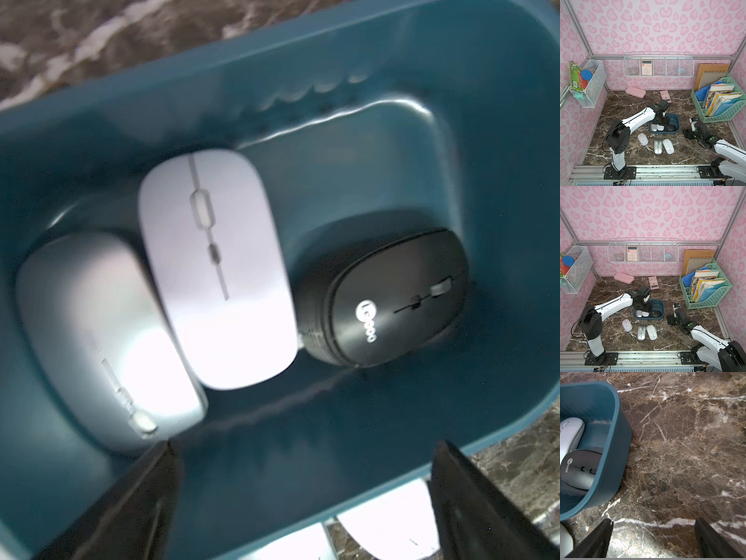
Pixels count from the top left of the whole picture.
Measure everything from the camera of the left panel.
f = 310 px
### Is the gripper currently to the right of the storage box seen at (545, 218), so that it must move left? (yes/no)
no

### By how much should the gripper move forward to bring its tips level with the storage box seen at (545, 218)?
65 millimeters

